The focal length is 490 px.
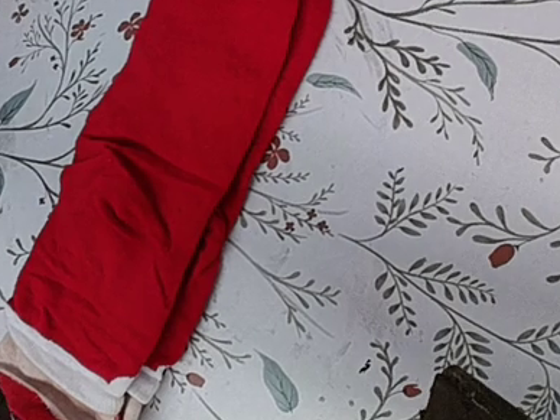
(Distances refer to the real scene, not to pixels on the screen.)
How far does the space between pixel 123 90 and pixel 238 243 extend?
0.09 m

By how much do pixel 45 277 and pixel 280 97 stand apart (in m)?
0.13

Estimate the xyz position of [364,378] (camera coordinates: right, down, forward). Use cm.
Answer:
(3.3, 6.5, 18.0)

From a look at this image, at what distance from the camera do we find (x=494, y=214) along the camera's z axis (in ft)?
0.59

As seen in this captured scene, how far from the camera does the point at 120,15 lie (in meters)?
0.24

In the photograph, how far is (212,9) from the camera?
21.3 centimetres

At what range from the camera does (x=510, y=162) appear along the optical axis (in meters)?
0.18

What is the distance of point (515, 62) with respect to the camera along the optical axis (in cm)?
18.5

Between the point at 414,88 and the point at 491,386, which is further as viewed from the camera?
the point at 414,88

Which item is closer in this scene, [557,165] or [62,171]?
[557,165]

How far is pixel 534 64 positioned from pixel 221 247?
0.15 meters

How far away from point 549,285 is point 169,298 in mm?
148

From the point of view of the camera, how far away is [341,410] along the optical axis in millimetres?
180

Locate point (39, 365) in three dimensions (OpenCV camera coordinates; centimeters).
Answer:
(-10.4, 7.2, 19.3)

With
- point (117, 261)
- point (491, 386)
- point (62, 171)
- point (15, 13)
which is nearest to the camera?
point (491, 386)

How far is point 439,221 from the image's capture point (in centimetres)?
18.4

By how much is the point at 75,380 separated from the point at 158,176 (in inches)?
3.74

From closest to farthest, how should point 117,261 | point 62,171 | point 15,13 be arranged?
point 117,261 → point 62,171 → point 15,13

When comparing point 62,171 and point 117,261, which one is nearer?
point 117,261

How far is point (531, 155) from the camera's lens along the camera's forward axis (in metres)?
0.18

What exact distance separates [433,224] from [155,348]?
4.65 inches

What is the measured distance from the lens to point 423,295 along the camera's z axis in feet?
0.59

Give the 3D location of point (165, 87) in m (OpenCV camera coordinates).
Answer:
(-0.051, -0.055, 0.212)
